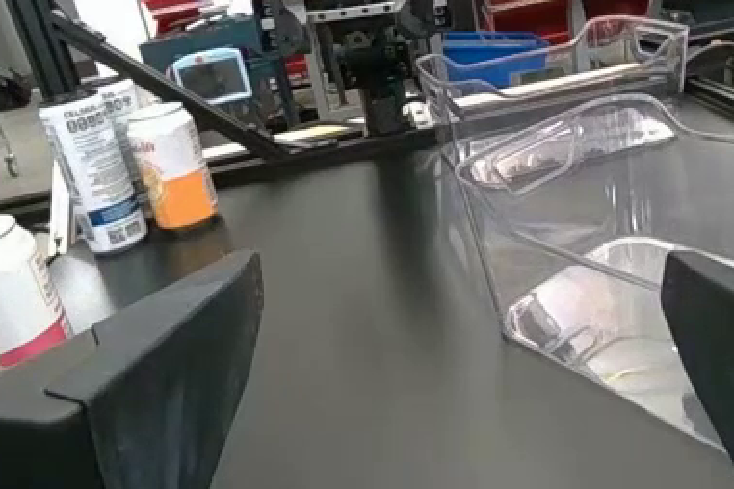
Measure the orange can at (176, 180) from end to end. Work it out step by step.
Actual span ≈ 12.4 cm
Endpoints: (153, 104), (190, 226)
Span in the image = √((190 − 153)² + (226 − 104)²) = 127 px
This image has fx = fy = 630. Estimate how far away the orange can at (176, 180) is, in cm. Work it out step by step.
Distance = focal length × actual span / span in the image = 630 × 12.4 / 127 = 61.5 cm
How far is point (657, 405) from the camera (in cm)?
30.5
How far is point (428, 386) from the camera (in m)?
0.349
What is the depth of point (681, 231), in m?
0.448
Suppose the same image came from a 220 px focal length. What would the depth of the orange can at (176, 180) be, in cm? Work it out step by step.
Distance = focal length × actual span / span in the image = 220 × 12.4 / 127 = 21.5 cm
